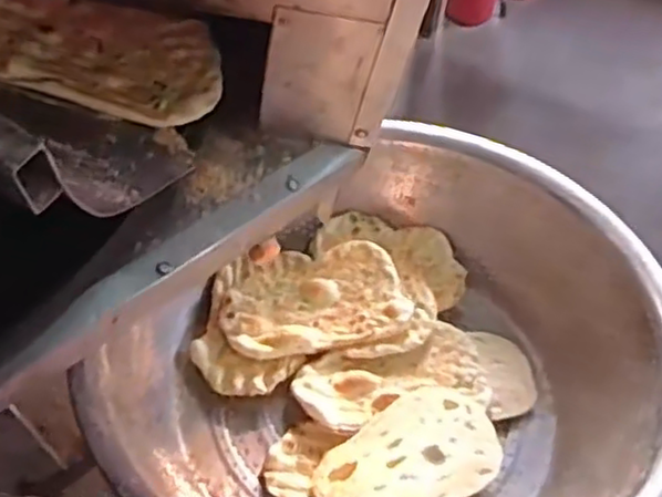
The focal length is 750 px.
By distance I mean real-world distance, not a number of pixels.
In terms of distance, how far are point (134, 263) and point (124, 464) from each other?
0.629 ft

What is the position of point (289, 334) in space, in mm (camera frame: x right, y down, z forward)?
(-56, 114, 989)

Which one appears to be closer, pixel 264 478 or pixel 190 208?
pixel 190 208

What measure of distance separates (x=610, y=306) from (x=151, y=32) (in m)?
0.631

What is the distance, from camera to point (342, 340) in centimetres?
100.1

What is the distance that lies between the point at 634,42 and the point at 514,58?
31.5 cm

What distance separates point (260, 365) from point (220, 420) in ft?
0.285

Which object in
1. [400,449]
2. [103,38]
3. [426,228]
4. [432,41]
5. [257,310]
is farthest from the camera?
[432,41]

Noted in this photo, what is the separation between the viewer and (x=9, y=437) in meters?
1.117

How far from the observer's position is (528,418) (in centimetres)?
98.1

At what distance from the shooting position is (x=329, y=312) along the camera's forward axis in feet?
3.357

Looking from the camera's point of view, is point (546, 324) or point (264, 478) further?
point (546, 324)

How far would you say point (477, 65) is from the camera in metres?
2.181

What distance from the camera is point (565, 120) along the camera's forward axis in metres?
2.127

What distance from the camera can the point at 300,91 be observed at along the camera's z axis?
708mm

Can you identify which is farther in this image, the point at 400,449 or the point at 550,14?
the point at 550,14

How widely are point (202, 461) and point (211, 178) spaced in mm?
371

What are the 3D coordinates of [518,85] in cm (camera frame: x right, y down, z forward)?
(52.7, -46.0, 216.7)

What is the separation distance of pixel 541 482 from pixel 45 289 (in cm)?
61.9

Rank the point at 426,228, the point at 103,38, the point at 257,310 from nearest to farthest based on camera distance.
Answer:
the point at 103,38 < the point at 257,310 < the point at 426,228

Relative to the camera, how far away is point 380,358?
3.269 feet

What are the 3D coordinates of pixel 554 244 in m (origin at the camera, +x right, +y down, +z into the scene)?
(0.292, -0.006, 1.015)

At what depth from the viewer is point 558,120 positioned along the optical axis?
2.133 meters
